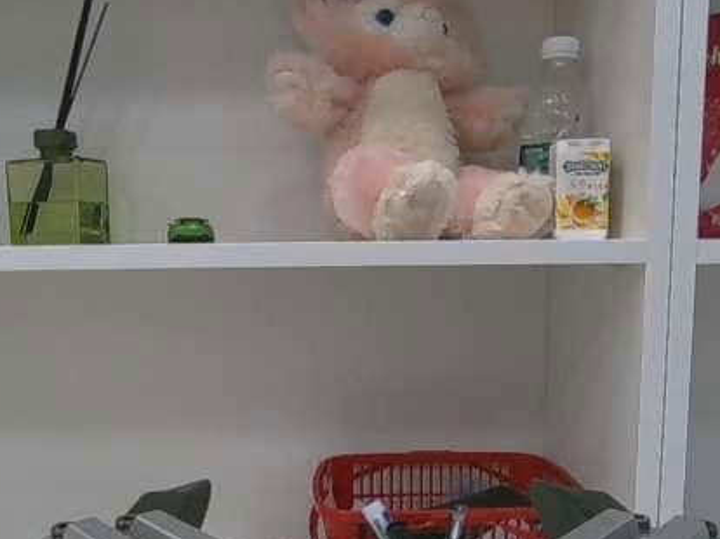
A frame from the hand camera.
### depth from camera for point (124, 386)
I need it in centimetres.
Approximately 74.6 centimetres.

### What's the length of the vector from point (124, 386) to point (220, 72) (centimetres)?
Around 35.7 centimetres, point to point.

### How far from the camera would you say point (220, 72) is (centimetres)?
74.4 centimetres.

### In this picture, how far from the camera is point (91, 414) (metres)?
It's 0.746 metres away.

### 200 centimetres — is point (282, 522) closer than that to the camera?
Yes

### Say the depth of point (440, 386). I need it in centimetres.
I'd estimate 75.8 centimetres.

